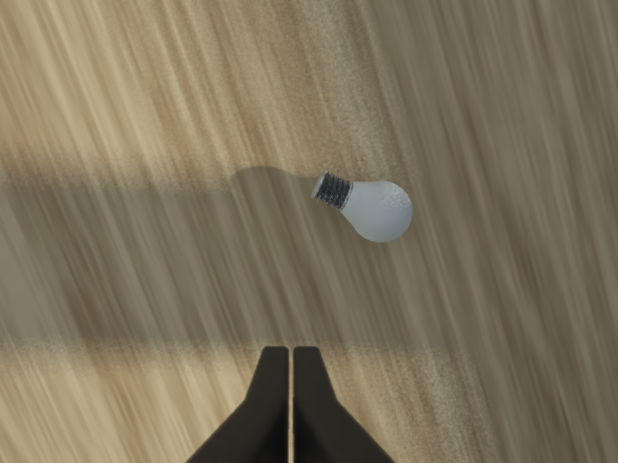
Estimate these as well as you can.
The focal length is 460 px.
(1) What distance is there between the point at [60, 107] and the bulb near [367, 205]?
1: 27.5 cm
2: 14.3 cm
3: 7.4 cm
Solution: 2
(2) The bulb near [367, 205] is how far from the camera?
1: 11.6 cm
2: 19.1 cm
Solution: 2
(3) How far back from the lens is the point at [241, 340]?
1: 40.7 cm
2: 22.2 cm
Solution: 2
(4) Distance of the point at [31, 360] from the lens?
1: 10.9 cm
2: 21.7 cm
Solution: 2
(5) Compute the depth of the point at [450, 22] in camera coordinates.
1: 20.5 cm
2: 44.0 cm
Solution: 1
